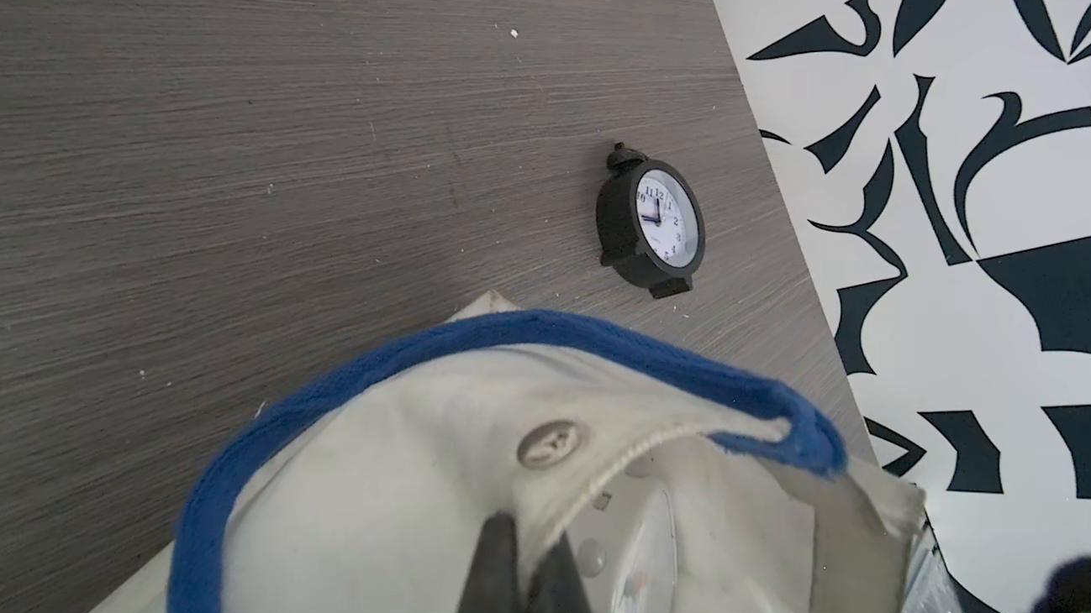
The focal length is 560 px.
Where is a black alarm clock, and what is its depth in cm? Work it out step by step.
Position in the image: (651, 227)
Opposite edges: (636, 285), (665, 163)
Size in pixels = sqrt((665 - 636)^2 + (285 - 163)^2) = 125 px
Actual size ≈ 10.9 cm
Distance = focal length * actual size / size in pixels = 560 * 10.9 / 125 = 48.8 cm
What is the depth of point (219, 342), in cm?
29.7
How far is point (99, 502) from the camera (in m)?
0.252
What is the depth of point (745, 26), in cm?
80.3
